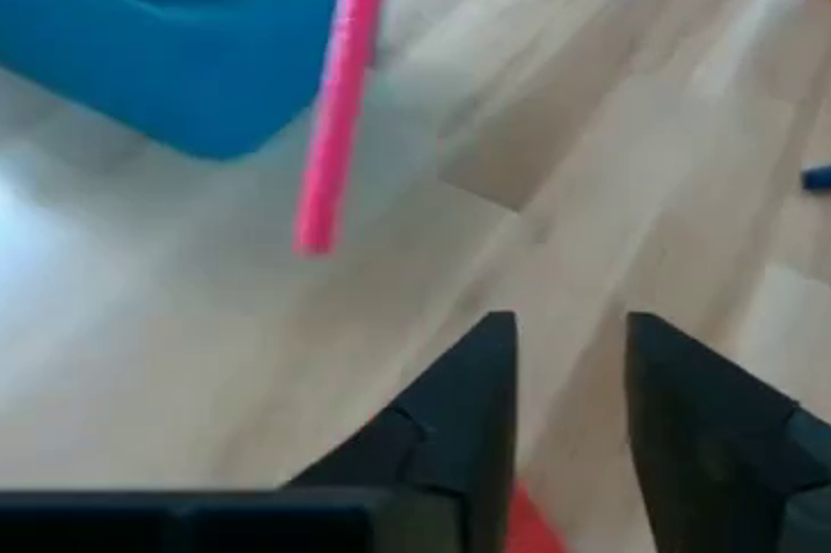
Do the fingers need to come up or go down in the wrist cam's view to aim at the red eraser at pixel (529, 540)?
The gripper should go down.
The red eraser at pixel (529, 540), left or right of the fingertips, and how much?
That's 0.7cm left.
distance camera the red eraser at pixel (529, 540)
Approximately 18.9cm.
